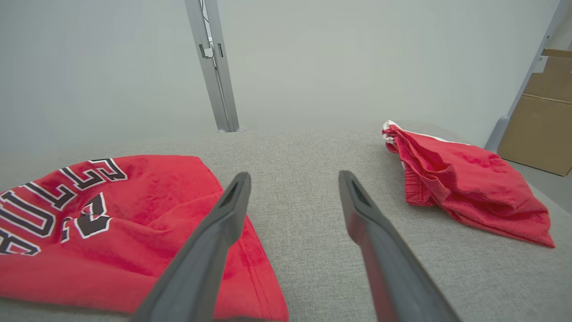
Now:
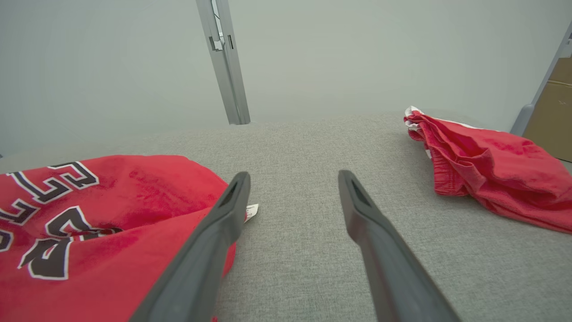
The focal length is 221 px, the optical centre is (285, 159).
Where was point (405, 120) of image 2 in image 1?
[383, 133]
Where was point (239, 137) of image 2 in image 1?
[226, 145]
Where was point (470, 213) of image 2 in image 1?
[437, 222]
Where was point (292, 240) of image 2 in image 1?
[272, 247]
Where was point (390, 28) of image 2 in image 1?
[374, 42]
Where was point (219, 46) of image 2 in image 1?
[209, 54]
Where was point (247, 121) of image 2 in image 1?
[236, 129]
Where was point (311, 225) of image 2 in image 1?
[291, 232]
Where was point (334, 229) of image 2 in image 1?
[312, 237]
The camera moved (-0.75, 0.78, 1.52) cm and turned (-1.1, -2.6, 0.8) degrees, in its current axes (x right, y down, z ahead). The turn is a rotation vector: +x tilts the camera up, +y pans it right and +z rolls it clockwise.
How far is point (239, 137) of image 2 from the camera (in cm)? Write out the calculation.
Match in image 1: (226, 145)
Lens distortion: small
With the camera's turn undone = (226, 145) rotated by (1.1, 2.6, -0.8) degrees = (236, 142)
Parallax in y = 142 - 137 = 5 px, too small to triangulate
Depth by eye ~ 38.5 cm
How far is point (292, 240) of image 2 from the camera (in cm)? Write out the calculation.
Match in image 1: (272, 247)
Lens distortion: small
With the camera's turn undone = (272, 247) rotated by (1.1, 2.6, -0.8) degrees = (283, 242)
Parallax in x = 283 - 292 = -9 px, too small to triangulate
Depth by eye ~ 20.4 cm
